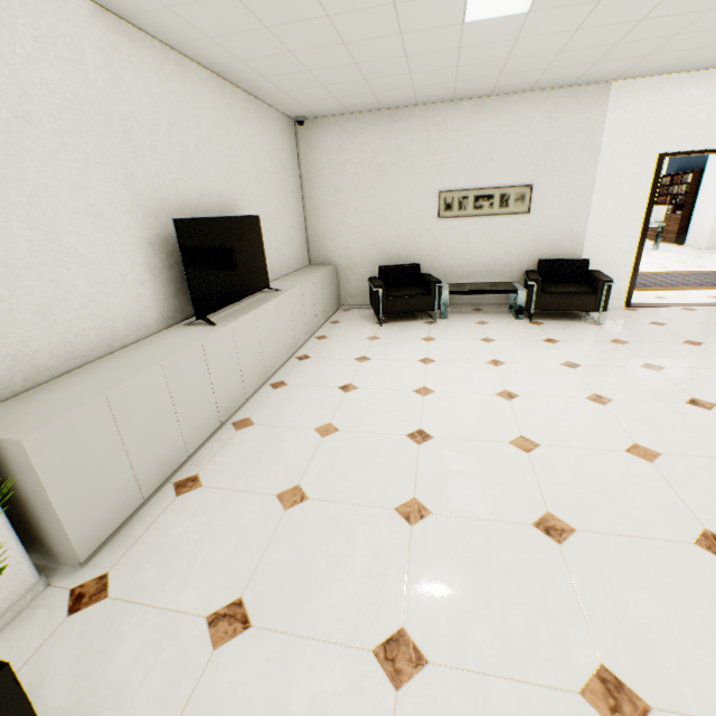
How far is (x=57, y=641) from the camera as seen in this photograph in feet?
5.05

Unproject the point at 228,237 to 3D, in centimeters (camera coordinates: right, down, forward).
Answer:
(-125, -117, 347)

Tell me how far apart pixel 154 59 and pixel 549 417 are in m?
4.29

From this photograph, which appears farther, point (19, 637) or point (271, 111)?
point (271, 111)

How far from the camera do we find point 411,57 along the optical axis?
353 centimetres

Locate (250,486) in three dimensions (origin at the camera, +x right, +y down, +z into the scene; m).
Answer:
(-0.71, 0.84, 2.36)

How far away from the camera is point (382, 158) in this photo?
219 inches

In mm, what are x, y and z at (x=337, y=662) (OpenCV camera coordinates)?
(-81, 1197, 1405)

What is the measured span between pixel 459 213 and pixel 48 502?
5.78m

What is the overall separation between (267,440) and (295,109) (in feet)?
15.3

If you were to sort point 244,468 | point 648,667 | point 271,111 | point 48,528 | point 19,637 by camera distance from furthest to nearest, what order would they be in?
1. point 271,111
2. point 244,468
3. point 48,528
4. point 19,637
5. point 648,667

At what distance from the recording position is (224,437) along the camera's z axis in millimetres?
2900

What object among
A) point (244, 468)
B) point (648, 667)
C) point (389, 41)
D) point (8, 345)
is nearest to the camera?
point (648, 667)

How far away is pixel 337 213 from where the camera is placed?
6.00 metres

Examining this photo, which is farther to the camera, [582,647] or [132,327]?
[132,327]

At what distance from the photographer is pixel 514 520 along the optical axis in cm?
198

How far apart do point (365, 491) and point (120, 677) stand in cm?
136

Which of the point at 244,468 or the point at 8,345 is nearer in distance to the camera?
the point at 8,345

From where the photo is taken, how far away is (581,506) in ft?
6.72

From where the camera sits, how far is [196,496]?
230 centimetres

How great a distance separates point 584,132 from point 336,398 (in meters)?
5.05

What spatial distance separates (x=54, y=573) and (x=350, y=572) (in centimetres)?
153

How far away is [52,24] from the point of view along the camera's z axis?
2111 millimetres
